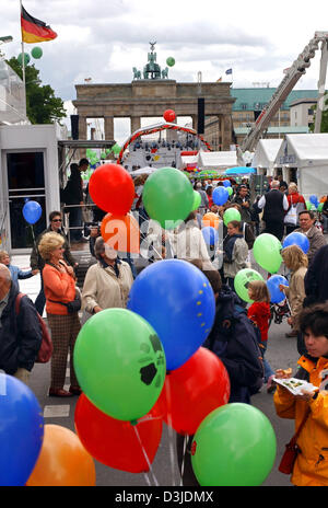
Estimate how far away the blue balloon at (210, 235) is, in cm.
925.8
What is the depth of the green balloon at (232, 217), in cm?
1093.8
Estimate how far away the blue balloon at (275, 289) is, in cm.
801.6
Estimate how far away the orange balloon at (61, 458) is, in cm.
260.5
